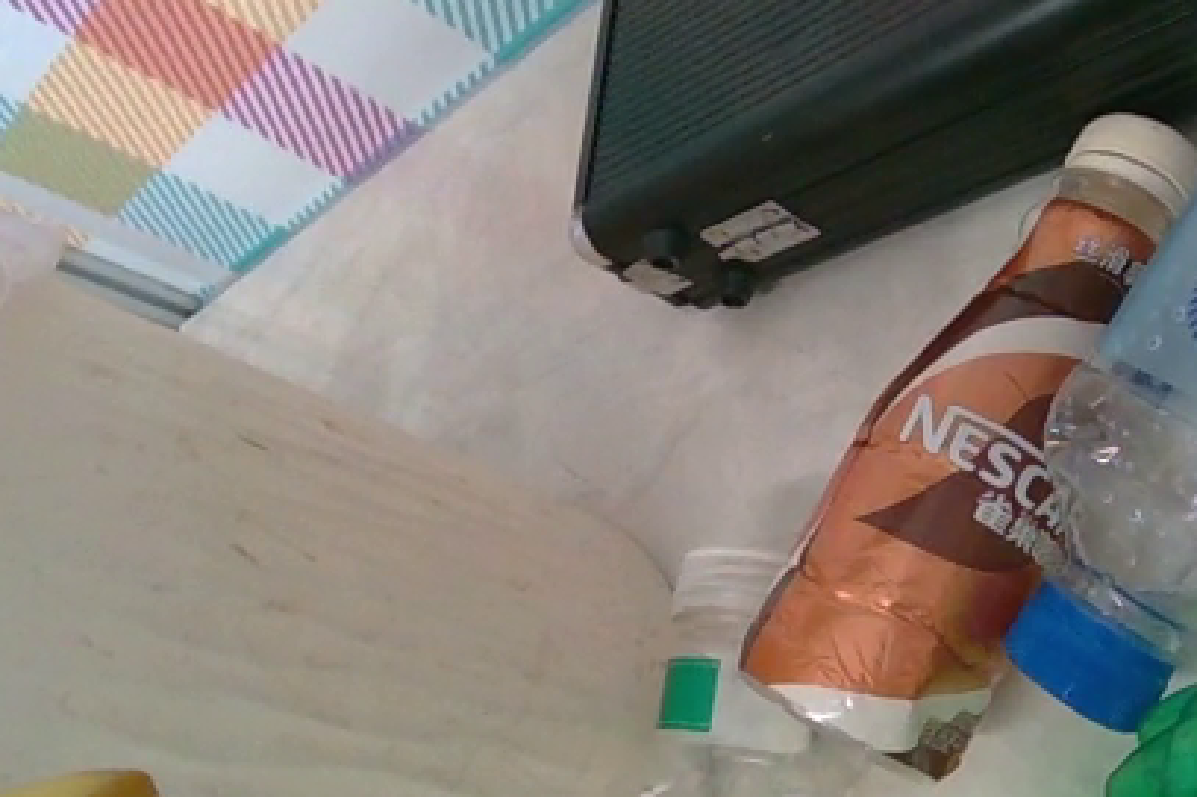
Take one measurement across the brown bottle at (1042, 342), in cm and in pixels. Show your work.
Real size: about 16.3 cm
Endpoints: (837, 728), (1160, 123)
Apparent size = sqrt((1160 - 837)^2 + (728 - 123)^2) = 686 px
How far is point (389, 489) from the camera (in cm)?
30.6
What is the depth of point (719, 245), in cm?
36.5
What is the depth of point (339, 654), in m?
0.262
